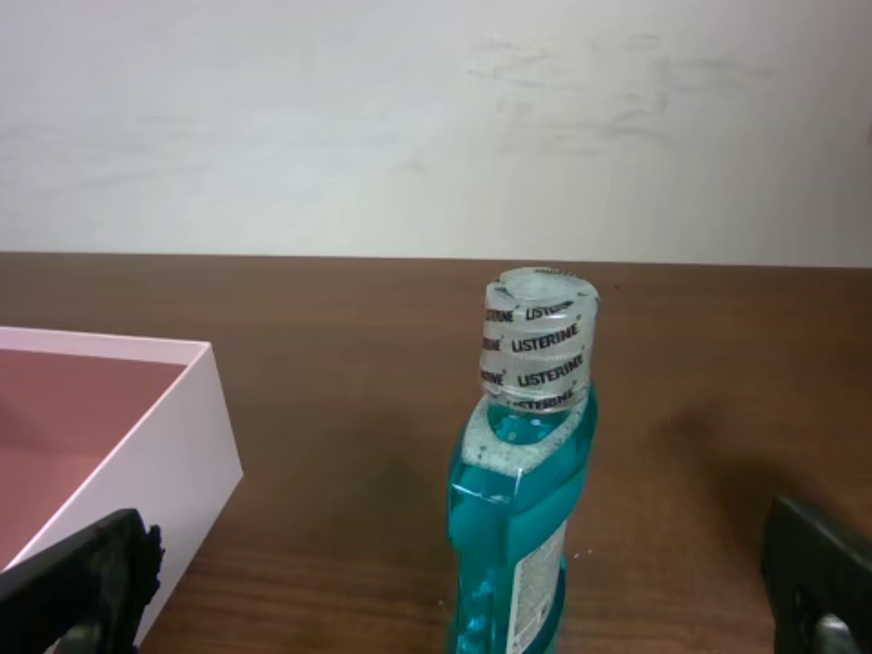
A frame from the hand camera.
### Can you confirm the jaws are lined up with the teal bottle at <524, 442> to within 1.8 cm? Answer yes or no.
No.

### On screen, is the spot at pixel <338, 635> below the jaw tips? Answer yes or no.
Yes.

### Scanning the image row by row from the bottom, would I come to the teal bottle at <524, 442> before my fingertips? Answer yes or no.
No.

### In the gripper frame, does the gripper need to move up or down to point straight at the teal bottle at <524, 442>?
Down.

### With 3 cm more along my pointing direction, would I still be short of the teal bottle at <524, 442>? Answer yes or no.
Yes.

